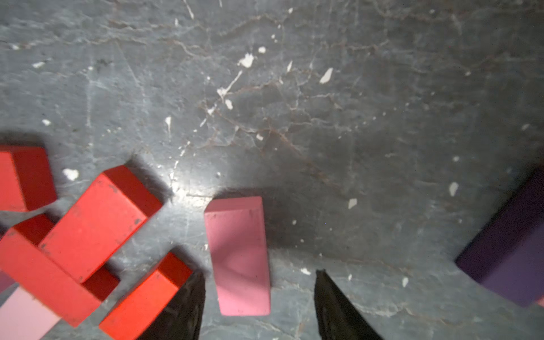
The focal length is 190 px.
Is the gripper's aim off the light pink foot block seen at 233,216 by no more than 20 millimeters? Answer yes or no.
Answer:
no
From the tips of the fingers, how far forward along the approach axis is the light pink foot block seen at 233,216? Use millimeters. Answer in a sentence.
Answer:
Counting only the direction the gripper points, the light pink foot block seen at 233,216 is ahead of the jaw tips by 10 millimeters.
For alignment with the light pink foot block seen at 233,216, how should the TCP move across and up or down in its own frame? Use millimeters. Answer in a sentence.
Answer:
Move the gripper 15 millimeters to the left and 28 millimeters up.
